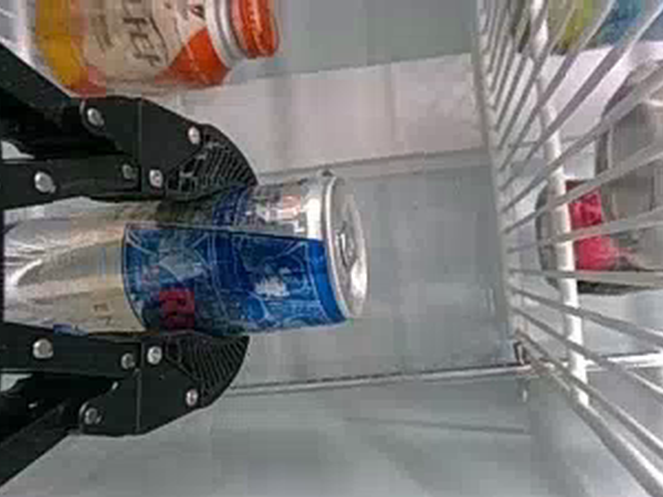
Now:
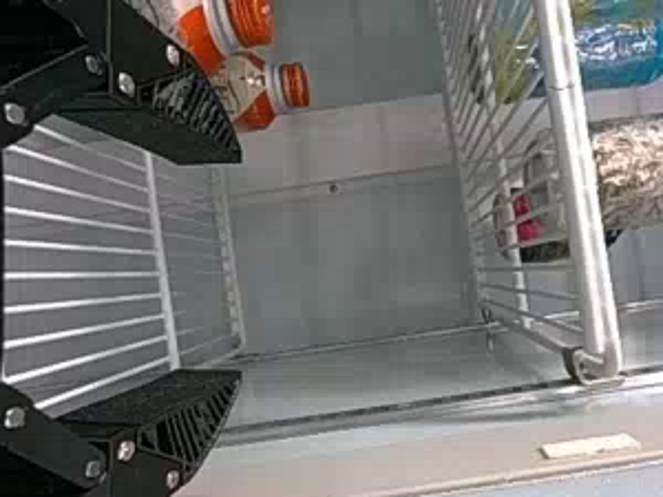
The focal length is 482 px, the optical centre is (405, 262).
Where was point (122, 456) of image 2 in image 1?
on the gripper
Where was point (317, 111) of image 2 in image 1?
[305, 74]
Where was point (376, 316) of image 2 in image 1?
[374, 345]
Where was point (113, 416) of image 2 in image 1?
on the gripper
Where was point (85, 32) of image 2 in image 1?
moved
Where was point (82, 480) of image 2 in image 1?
on the gripper
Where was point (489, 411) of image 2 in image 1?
out of view
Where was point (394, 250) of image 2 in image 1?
[401, 259]
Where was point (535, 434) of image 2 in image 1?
out of view
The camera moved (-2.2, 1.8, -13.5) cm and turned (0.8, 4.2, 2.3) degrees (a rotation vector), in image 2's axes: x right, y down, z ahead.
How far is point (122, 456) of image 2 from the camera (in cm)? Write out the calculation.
In image 1: it moves with the camera, so can't triangulate
Depth by eye ~ 10.9 cm
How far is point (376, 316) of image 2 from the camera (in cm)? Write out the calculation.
In image 1: (374, 345)
Lens distortion: small
Corrected for the turn = (374, 345) rotated by (-0.8, -4.2, -2.3) degrees = (342, 354)
Shift in y = 354 - 316 = 38 px
Pixels from centre = 354 - 262 = 92 px
Depth = (focal length * move down - pixels from centre * move ahead) / shift = (482 * 1.8 - 92 * (-13.5)) / 38 = (867.6 - (-1242)) / 38 = 2109.6 / 38 = 55.5 cm
